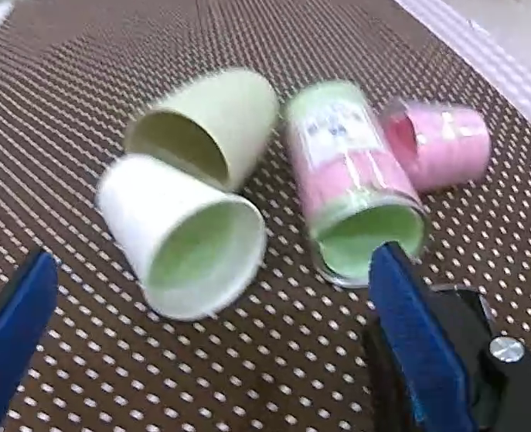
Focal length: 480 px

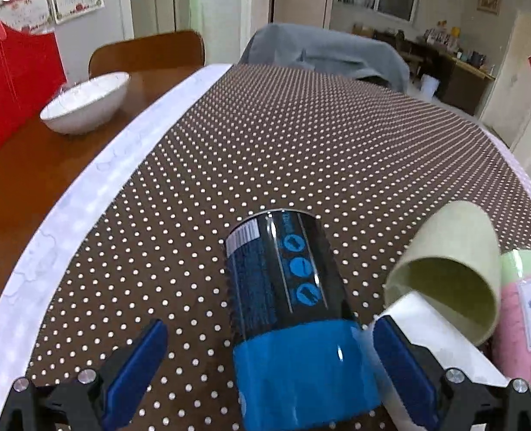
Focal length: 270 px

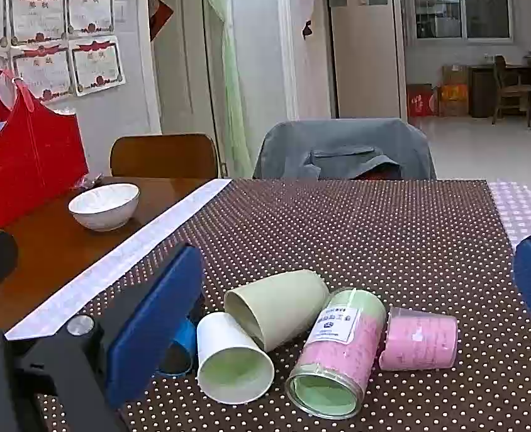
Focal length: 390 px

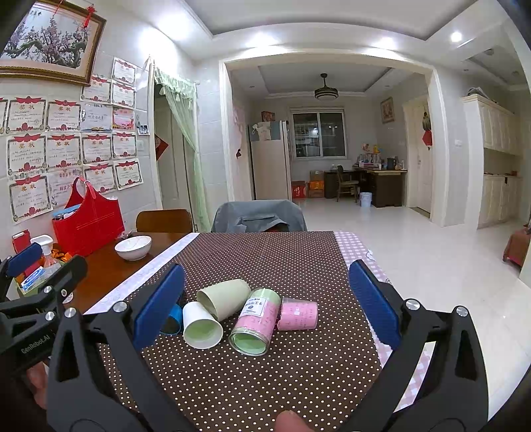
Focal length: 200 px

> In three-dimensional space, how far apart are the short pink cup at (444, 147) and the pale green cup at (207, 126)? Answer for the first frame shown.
15.5 cm
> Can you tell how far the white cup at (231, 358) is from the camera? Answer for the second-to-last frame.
37.1 cm
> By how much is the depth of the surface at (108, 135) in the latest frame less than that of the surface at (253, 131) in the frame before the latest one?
159.6 cm
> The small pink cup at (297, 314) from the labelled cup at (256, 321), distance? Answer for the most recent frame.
7.8 cm
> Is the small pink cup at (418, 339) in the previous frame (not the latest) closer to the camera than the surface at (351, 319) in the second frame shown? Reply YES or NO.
NO
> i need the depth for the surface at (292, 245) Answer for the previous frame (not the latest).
64.4 cm
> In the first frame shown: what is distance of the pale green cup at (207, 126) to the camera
26.4 cm
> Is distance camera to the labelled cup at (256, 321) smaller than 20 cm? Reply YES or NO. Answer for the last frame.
NO
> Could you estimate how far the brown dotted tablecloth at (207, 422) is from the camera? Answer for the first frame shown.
21.1 cm
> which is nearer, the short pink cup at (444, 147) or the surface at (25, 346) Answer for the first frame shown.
The surface at (25, 346)
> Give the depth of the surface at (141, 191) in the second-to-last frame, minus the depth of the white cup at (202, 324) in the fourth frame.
67.1 cm
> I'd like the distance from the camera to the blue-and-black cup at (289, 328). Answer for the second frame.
10.0 cm
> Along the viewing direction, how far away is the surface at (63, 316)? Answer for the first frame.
25.0 cm
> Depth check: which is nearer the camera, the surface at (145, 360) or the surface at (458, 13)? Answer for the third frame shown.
The surface at (145, 360)
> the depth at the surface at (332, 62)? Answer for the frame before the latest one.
376.0 cm
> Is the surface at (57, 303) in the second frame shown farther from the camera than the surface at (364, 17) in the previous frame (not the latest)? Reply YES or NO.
NO
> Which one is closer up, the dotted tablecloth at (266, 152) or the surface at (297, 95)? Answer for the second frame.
The dotted tablecloth at (266, 152)
